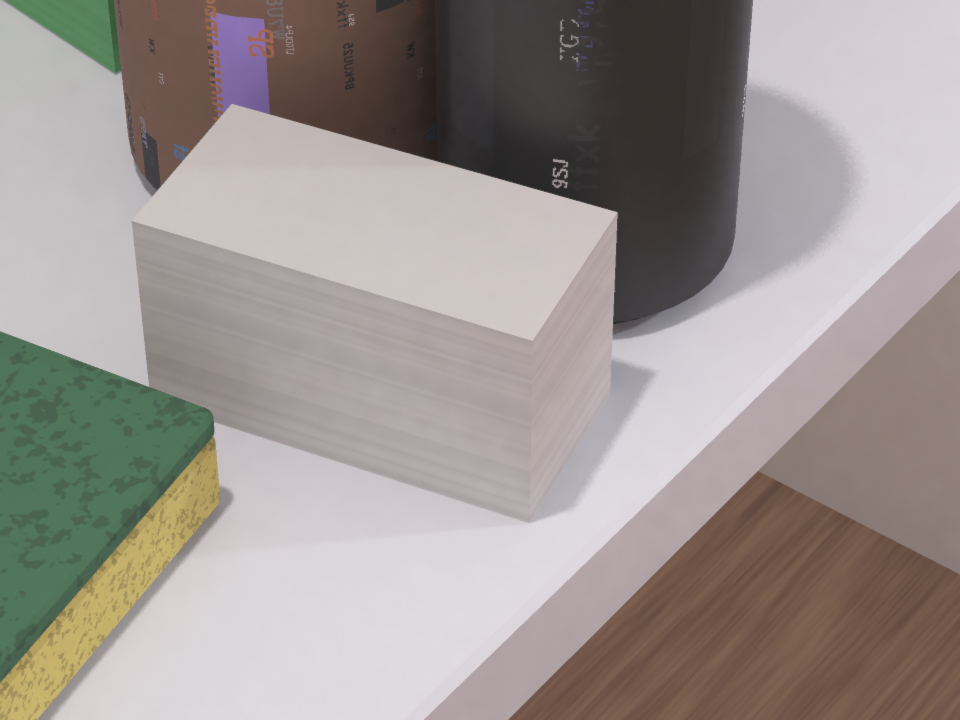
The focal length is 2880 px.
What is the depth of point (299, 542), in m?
0.599
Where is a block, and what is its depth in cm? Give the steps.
Position in the image: (379, 308)
Edge pixels: (134, 242), (610, 378)
Size in the image = √((610 − 134)² + (378 − 242)²) = 495 px
Real size ≈ 10.7 cm
Depth = focal length × real size ÷ size in the image = 2880 × 10.7 ÷ 495 = 62.3 cm
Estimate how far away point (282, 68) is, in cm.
63.4
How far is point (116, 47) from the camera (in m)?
0.716
